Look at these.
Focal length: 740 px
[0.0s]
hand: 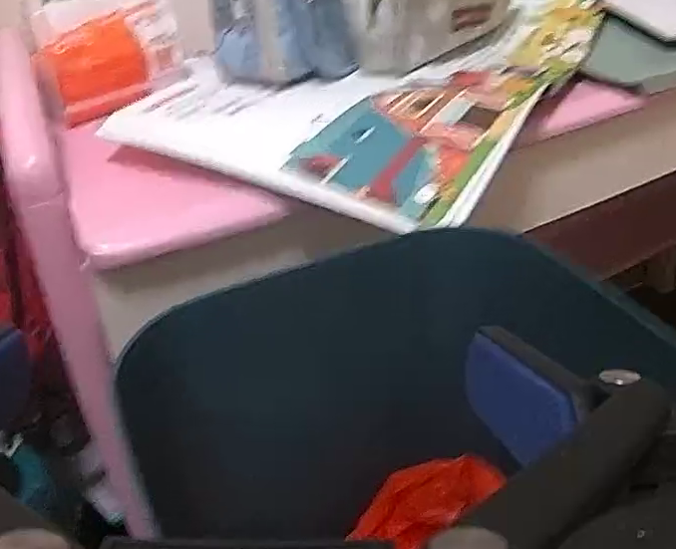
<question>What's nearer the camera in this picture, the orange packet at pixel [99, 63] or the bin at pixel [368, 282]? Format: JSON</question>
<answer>{"result": "bin"}</answer>
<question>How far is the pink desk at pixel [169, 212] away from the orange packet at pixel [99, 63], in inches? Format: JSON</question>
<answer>{"result_in": 9.2}</answer>
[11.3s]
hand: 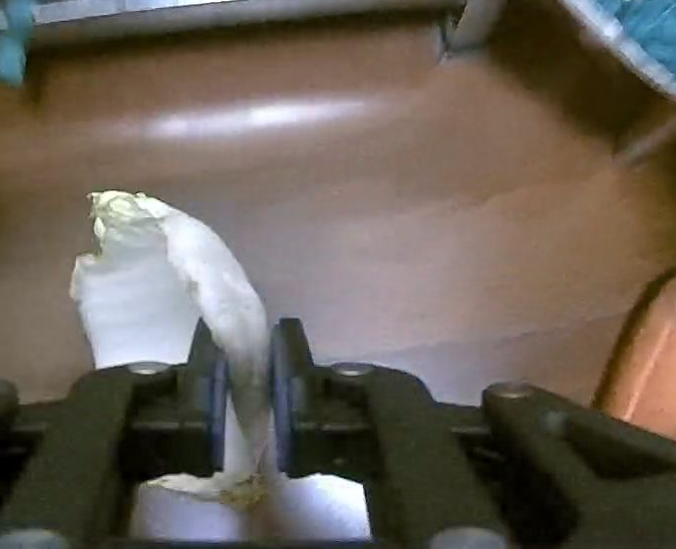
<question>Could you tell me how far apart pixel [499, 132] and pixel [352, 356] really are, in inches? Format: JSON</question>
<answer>{"result_in": 7.3}</answer>
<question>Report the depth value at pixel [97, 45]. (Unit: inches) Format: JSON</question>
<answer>{"result_in": 19.4}</answer>
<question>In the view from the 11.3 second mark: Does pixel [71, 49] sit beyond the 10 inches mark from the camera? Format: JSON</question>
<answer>{"result": true}</answer>
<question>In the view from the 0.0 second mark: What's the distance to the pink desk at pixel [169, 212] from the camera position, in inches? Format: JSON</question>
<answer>{"result_in": 17.3}</answer>
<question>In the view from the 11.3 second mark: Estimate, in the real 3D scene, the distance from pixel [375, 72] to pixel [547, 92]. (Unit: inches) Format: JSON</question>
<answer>{"result_in": 5.1}</answer>
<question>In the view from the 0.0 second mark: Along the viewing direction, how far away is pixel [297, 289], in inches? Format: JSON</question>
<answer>{"result_in": 14.4}</answer>
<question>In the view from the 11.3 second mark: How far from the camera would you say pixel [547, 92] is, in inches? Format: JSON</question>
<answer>{"result_in": 20.3}</answer>
